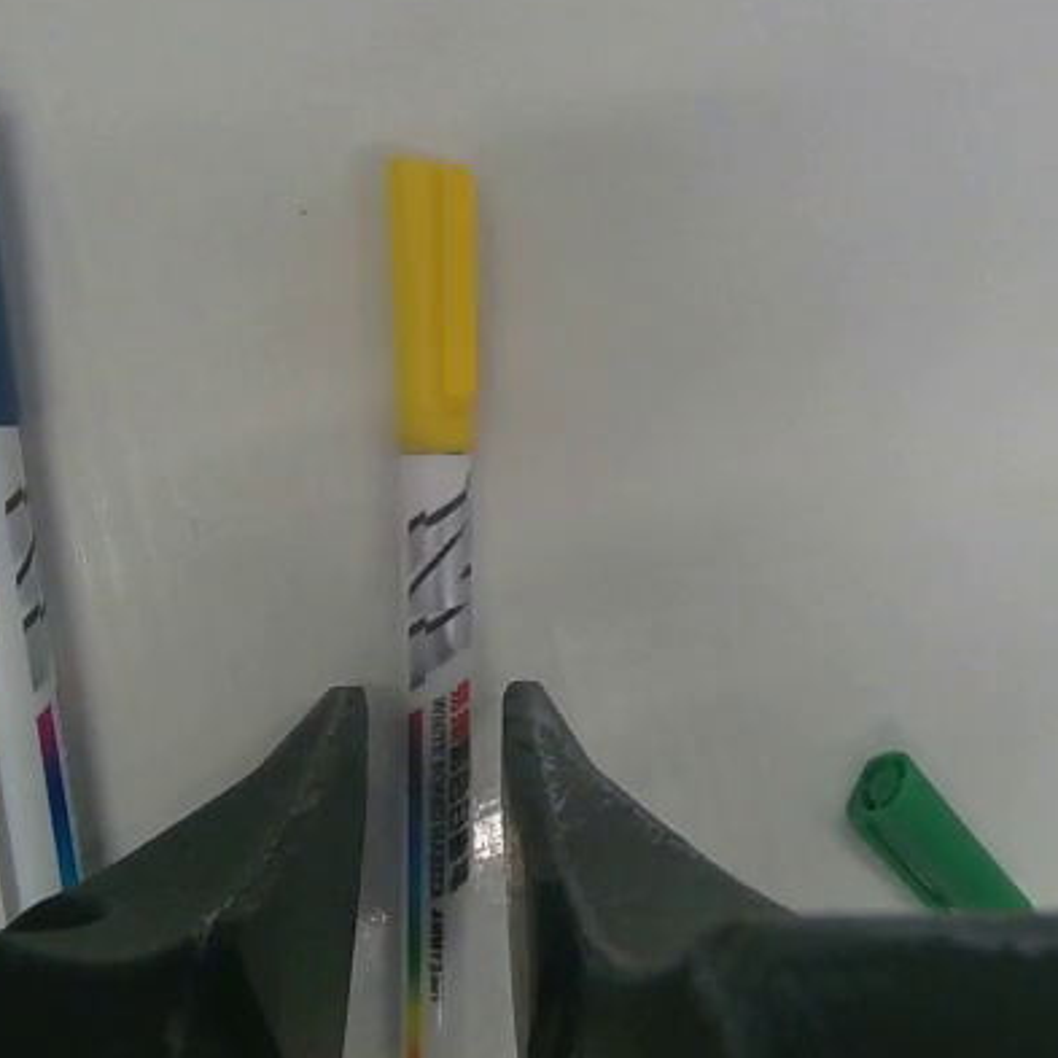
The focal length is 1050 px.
If the robot collected items in top-down order as shown in the photo, which of the green cap at (900, 814) or the yellow cap at (429, 189) would be collected earlier?
=> The yellow cap.
If someone who confuses left with right were asked to point at the object on the right here, which would they point at, the green cap at (900, 814) or the yellow cap at (429, 189)?
=> The yellow cap.
If a horizontal line swept up the image from its bottom edge, which would it touch first, the green cap at (900, 814) or the yellow cap at (429, 189)?
=> The green cap.
If you extend the line from the yellow cap at (429, 189) through the green cap at (900, 814) beyond the green cap at (900, 814), does it keep heading left or right horizontally?
=> Right.
